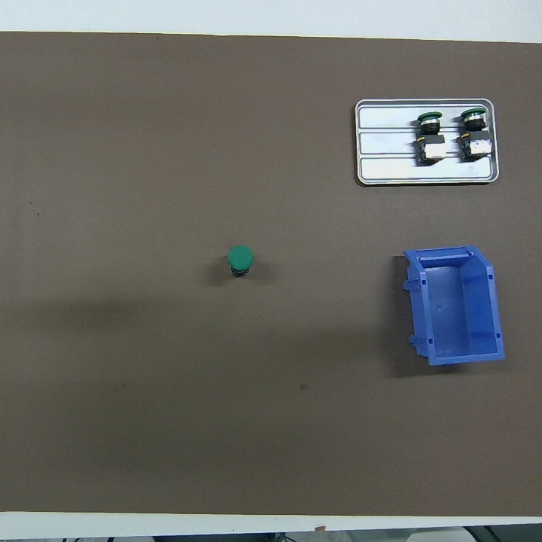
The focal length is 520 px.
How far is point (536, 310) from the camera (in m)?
0.848
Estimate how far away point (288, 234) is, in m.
0.857
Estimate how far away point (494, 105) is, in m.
0.882
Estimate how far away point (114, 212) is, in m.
0.861
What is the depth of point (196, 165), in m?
0.872
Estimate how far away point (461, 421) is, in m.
0.837
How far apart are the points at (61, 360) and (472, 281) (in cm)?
67.5
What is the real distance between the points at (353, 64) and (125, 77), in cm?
39.2
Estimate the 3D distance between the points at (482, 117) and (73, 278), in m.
0.737
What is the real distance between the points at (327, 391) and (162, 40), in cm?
65.2
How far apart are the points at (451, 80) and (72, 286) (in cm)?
73.2
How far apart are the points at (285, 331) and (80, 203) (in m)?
0.403
